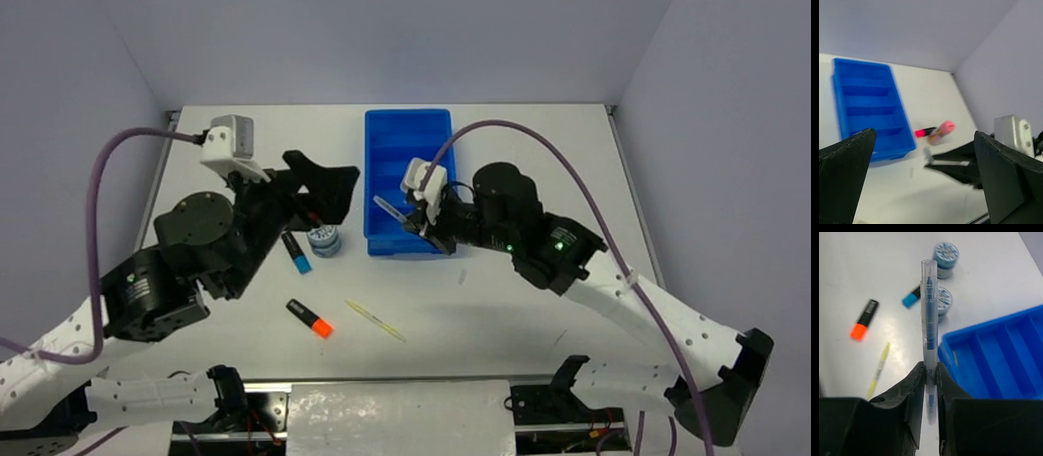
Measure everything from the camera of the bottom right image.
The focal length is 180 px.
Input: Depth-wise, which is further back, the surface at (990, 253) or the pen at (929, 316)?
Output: surface at (990, 253)
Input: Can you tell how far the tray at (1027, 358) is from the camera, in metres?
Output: 0.488
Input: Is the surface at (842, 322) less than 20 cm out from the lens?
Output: No
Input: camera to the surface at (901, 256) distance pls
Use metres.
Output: 0.513
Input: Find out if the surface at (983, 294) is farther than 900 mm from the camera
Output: No
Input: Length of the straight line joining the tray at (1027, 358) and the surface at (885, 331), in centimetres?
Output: 37.9
